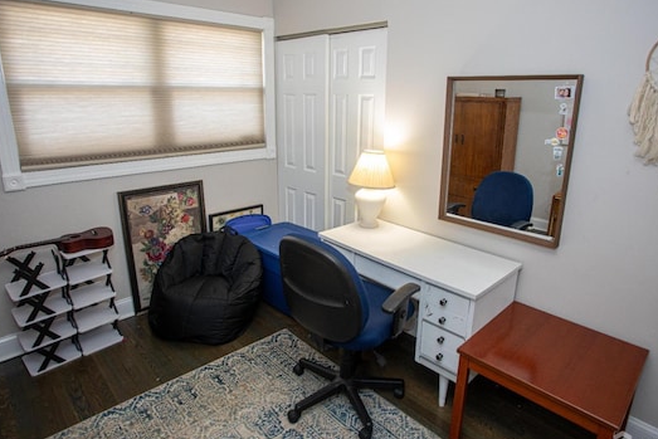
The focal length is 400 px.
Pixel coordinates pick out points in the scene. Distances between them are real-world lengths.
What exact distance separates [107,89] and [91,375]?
174cm

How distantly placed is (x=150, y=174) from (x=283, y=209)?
1181mm

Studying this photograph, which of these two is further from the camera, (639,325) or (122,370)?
(122,370)

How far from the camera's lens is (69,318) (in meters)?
2.55

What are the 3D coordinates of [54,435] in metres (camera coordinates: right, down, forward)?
(-1.29, 1.02, 2.00)

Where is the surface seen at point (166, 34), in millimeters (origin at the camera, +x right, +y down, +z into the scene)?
(-1116, -1279, 2780)

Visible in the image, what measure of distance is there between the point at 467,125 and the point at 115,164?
226 centimetres

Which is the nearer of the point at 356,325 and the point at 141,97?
the point at 356,325

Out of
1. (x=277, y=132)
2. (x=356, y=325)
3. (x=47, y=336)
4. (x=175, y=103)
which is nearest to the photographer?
(x=356, y=325)

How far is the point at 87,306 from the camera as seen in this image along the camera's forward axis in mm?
2585

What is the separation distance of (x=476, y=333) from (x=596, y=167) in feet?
3.12

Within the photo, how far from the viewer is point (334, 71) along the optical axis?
2.93 metres

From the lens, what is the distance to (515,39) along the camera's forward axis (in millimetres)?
1946

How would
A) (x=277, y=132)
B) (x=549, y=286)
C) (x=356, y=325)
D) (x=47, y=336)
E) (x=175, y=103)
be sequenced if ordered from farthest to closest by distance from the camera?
(x=277, y=132) → (x=175, y=103) → (x=47, y=336) → (x=549, y=286) → (x=356, y=325)

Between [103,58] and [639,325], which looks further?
[103,58]

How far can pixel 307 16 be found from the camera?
9.75 feet

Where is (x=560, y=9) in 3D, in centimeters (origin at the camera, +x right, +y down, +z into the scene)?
(106, -97, 178)

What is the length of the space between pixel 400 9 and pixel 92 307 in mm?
2732

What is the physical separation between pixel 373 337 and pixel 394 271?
0.45 m

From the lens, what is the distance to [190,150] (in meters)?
3.07

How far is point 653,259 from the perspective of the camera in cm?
172

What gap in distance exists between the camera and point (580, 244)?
193 cm

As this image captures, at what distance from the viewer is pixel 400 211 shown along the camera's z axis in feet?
9.01
